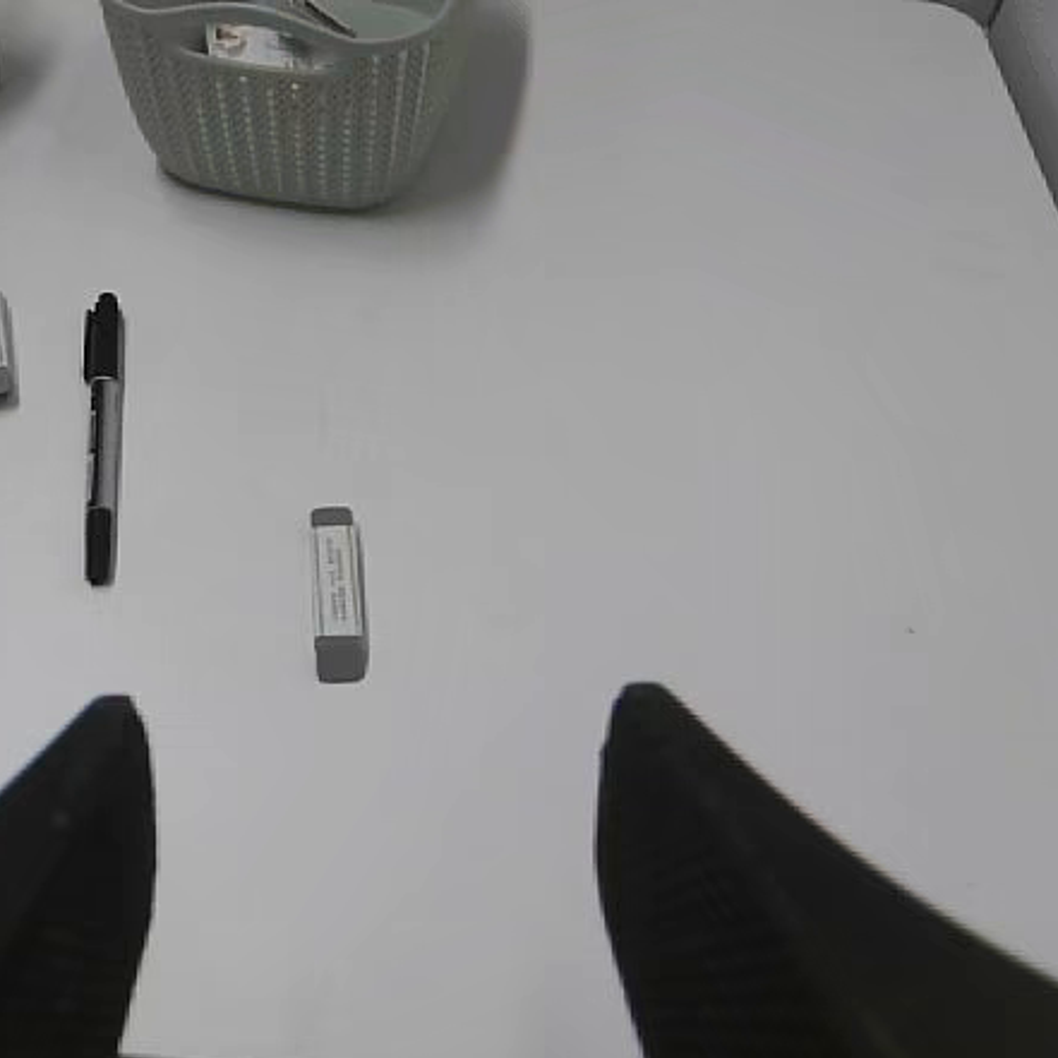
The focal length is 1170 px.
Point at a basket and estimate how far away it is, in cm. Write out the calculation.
Pixel: (308, 109)
Edge pixels: (130, 106), (449, 106)
Apparent span = 449 - 130 = 319 px
True span ≈ 13.5 cm
Distance from the camera = focal length * true span / apparent span = 1170 * 13.5 / 319 = 49.5 cm
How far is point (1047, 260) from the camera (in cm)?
51.7
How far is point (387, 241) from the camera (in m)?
0.513
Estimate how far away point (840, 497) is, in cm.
43.4
